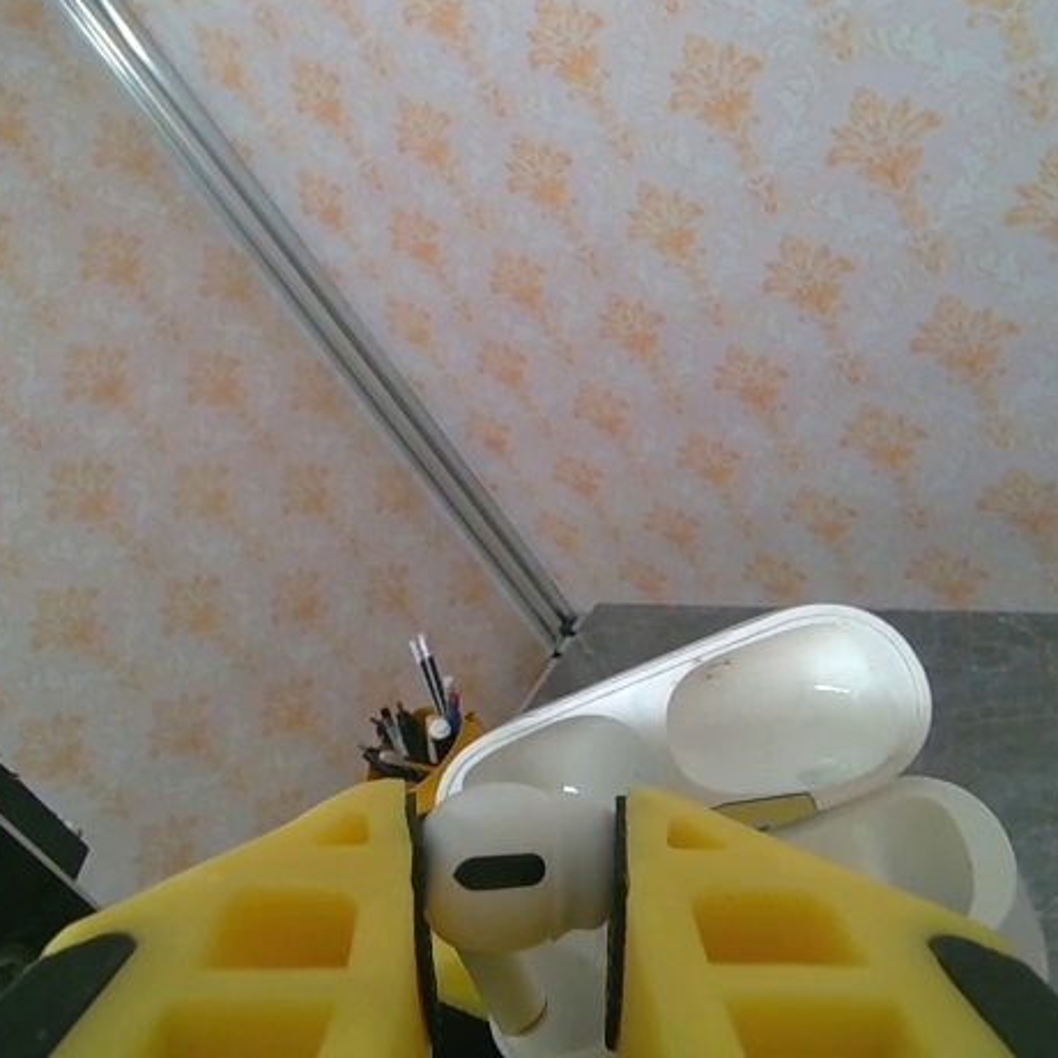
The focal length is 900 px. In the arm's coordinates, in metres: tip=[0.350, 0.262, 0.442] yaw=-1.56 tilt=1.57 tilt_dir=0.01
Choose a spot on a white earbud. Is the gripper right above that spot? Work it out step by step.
White earbud: pixel (497, 870)
Where the gripper would land: (532, 836)
Gap right in the picture ≈ 0.001 m
Gap up in the picture ≈ -0.011 m
Picture right, in the arm's axes = (cos(yaw), sin(yaw)) = (cos(-1.56), sin(-1.56)) = (0.011, -1.000)
Picture up, in the arm's axes = (-sin(yaw), cos(yaw)) = (1.000, 0.011)
Move = gap right · picture right + gap up · picture up = 0.001 · (0.011, -1.000) + (-0.011) · (1.000, 0.011) = (-0.011, -0.001) m
Goal = tip + move = (0.350, 0.262) + (-0.011, -0.001) = (0.339, 0.261) m
Distance to move = √((-0.011)² + (-0.001)²) = 0.011 m
Lined up (within 0.02 m)? 0.011 < 0.02, so yes
